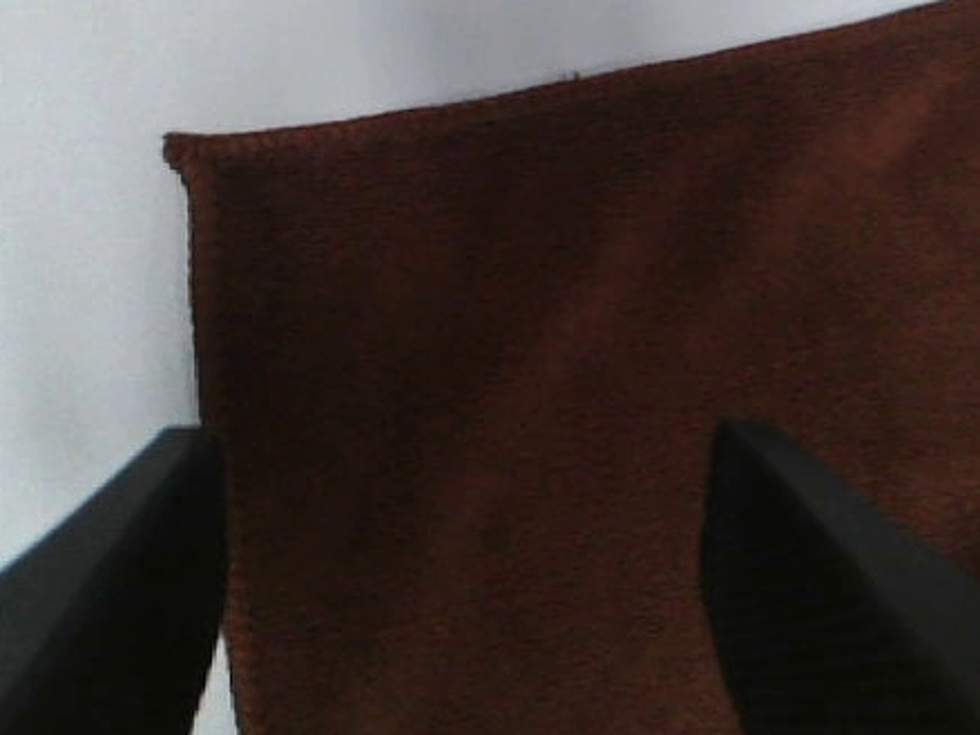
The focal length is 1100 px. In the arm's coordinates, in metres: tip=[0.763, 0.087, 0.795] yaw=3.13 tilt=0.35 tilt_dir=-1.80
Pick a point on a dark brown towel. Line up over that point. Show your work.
Dark brown towel: pixel (891, 235)
Where the gripper would land: (422, 394)
Gap right in the picture ≈ 0.082 m
Gap up in the picture ≈ 0.029 m
Picture right, in the arm's axes = (cos(yaw), sin(yaw)) = (cos(3.13), sin(3.13)) = (-1.000, 0.012)
Picture up, in the arm's axes = (-sin(yaw), cos(yaw)) = (-0.012, -1.000)
Move = gap right × picture right + gap up × picture up = 0.082 × (-1.000, 0.012) + 0.029 × (-0.012, -1.000) = (-0.082, -0.028) m
Target = tip + move = (0.763, 0.087) + (-0.082, -0.028) = (0.681, 0.059) m
Distance to move = √((-0.082)² + (-0.028)²) = 0.087 m
Lined up to begin with (within 0.02 m)? 0.087 ≥ 0.02, so no
